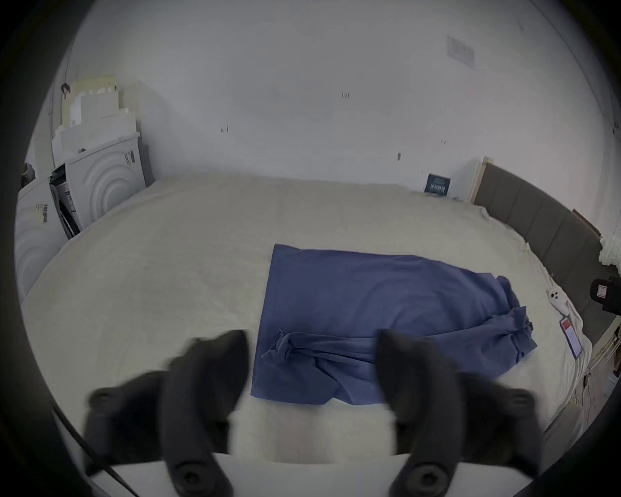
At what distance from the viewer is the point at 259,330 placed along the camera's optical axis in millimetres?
291

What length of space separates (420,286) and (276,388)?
353 mm

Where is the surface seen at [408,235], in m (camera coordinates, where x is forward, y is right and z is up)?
(0.560, 0.307, 0.041)

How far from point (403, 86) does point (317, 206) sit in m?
0.842

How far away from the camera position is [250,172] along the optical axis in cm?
104.0

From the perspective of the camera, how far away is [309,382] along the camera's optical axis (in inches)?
9.06

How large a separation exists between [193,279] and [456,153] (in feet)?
4.657

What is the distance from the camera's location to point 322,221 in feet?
1.929

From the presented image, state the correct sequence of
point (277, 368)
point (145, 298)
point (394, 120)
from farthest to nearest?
point (394, 120) > point (145, 298) > point (277, 368)

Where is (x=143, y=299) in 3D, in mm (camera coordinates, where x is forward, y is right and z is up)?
(295, -342, -107)

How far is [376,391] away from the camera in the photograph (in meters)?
0.222

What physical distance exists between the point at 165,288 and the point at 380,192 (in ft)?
3.040

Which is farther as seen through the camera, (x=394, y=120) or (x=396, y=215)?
(x=394, y=120)

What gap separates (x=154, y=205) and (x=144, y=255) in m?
0.369

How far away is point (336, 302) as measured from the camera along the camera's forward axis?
34.6cm

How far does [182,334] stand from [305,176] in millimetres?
975

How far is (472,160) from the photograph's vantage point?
2.909ft

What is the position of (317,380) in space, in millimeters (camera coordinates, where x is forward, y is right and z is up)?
(234, 9, -186)

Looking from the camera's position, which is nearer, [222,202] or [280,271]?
[280,271]

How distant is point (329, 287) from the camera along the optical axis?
37.3 centimetres

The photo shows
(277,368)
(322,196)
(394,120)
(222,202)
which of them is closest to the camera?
(277,368)

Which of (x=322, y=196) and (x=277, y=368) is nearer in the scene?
(x=277, y=368)

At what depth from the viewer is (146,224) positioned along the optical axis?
19.92 inches
